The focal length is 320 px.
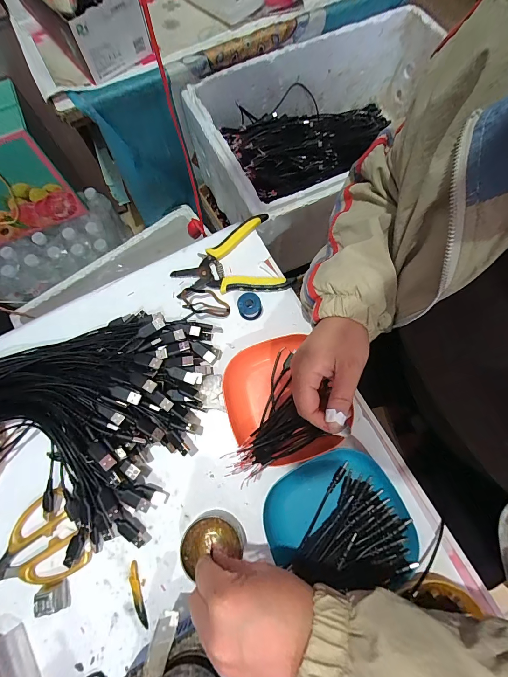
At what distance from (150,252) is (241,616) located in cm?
77.8

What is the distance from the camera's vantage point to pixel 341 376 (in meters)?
0.29

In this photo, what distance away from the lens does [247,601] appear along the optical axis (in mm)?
234

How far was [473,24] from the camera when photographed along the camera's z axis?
19.8 centimetres

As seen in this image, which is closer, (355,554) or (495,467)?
(495,467)

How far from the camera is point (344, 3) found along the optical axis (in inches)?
23.15

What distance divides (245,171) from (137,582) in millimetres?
576

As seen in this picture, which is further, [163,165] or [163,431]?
[163,165]

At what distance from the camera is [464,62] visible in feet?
0.65

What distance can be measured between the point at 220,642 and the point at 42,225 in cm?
90.7

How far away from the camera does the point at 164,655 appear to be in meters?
0.29

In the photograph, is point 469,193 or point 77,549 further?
point 77,549

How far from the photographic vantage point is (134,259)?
811 mm

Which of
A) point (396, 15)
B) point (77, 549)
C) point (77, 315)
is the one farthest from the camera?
point (396, 15)

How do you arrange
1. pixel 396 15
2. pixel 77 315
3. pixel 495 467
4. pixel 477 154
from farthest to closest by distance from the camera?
pixel 396 15, pixel 77 315, pixel 495 467, pixel 477 154

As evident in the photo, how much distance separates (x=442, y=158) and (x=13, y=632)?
0.58m

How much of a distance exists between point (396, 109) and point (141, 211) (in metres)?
0.68

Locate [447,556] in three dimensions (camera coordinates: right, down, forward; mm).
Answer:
(205, 230, 341)

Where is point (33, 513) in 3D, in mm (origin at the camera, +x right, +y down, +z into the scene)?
(-252, 199, 368)

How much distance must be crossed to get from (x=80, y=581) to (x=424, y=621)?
340 mm

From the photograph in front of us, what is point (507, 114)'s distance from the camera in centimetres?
17.0

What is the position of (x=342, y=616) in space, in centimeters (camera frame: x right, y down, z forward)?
(6.2, 19.6, 22.8)

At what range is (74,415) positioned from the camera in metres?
0.35
